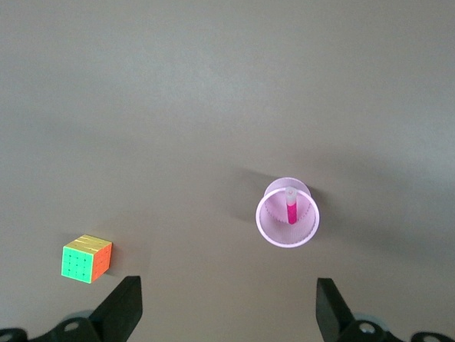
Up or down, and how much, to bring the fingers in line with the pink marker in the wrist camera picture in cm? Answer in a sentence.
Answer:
On the wrist cam picture, the pink marker is away from where the fingers aim, vertically, by 2.9 cm up.
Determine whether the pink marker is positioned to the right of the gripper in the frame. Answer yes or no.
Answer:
yes
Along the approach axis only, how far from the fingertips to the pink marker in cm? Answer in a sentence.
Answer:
Looking down the gripper's axis, the fingertips are behind the pink marker by 25.0 cm.
